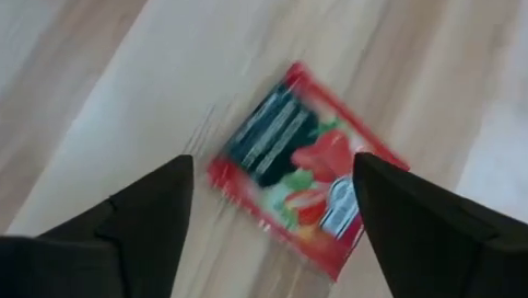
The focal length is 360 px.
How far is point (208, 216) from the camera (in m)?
0.148
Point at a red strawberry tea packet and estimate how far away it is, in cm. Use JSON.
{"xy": [281, 168], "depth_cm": 15.4}
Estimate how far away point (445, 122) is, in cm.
18.2
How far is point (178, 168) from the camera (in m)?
0.095
